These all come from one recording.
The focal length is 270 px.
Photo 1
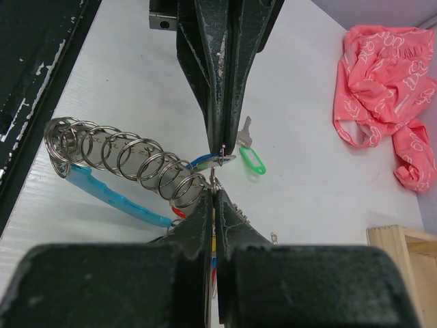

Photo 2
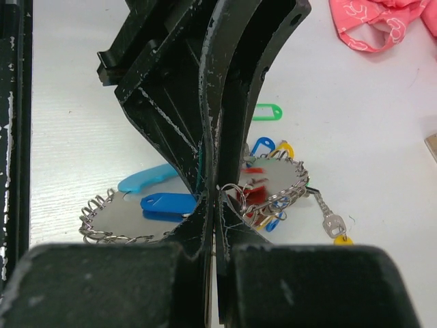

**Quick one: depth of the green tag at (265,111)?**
31.7 centimeters

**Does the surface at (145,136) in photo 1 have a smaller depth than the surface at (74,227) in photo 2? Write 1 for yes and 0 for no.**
0

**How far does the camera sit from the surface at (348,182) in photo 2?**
30.8 centimeters

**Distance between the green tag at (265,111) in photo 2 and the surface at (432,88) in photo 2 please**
31.0 centimeters

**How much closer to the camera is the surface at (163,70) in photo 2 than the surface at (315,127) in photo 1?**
32.7 centimeters

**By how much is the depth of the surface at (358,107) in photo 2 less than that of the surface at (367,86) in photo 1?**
16.5 centimeters

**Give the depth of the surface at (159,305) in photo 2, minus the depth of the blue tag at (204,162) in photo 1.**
-11.8 centimeters

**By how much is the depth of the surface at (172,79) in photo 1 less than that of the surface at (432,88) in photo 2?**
9.5 centimeters

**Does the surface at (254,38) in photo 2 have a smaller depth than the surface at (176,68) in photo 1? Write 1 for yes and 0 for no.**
1

